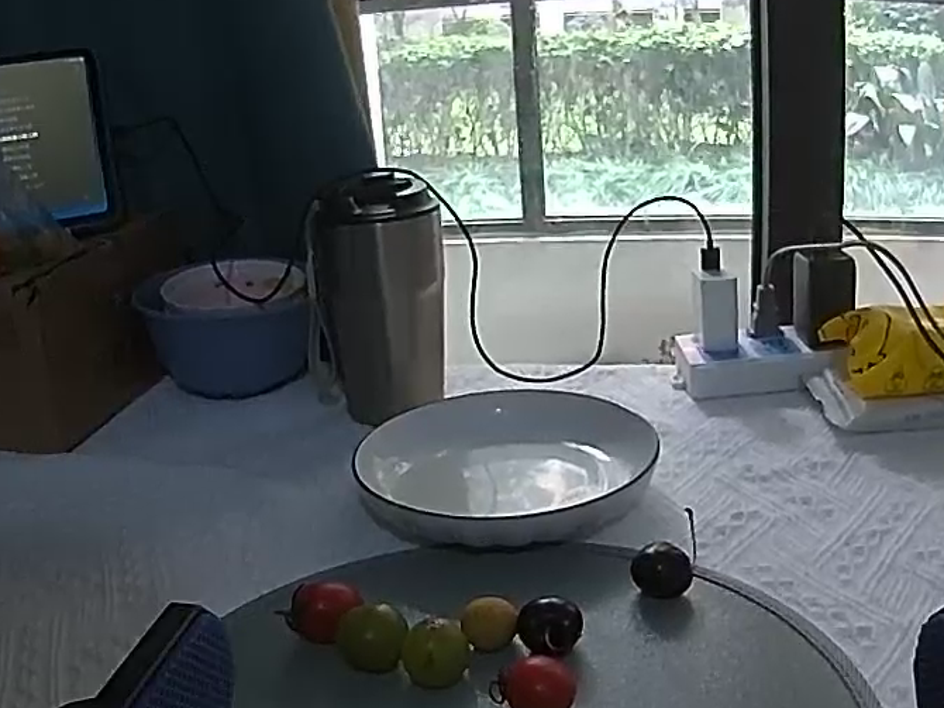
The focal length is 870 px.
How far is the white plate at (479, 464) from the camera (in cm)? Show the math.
Actual size ≈ 17.4 cm
Edges: (354, 468), (653, 468)
Size in pixels = 653 - 354 = 299 px
Depth = focal length · actual size / size in pixels = 870 · 17.4 / 299 = 50.6 cm
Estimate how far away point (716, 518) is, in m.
0.477
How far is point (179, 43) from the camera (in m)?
0.676
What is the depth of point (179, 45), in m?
0.678
